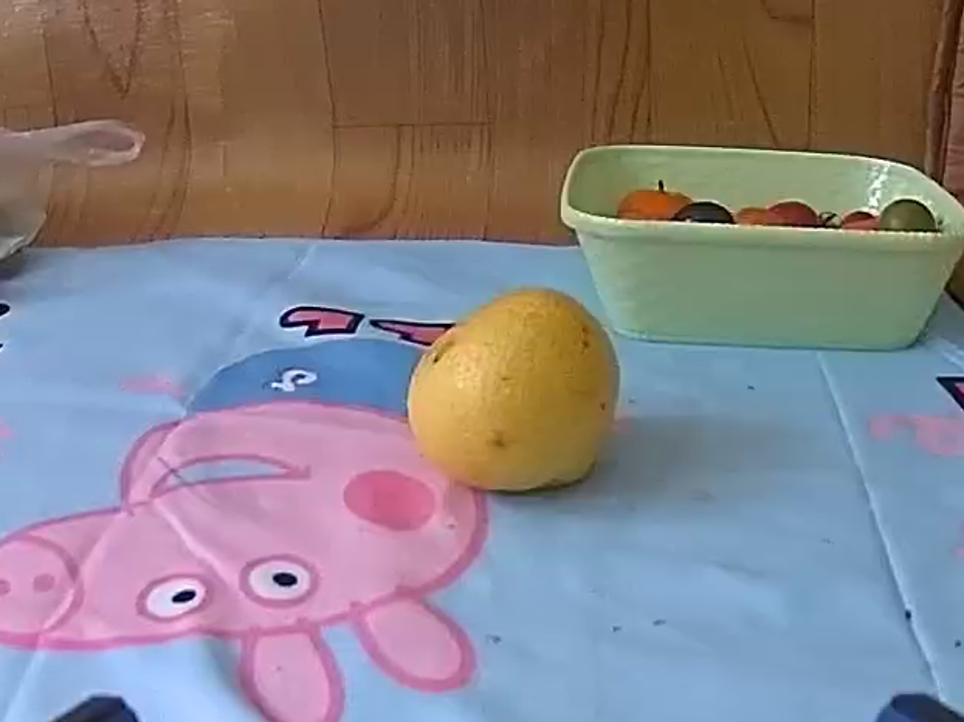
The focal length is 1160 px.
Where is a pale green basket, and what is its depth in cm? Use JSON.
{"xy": [668, 279], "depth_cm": 44.2}
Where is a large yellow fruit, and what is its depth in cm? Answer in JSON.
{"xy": [513, 391], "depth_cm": 33.0}
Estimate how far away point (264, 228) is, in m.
0.62
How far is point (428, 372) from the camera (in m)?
0.34
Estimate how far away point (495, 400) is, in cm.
33.0
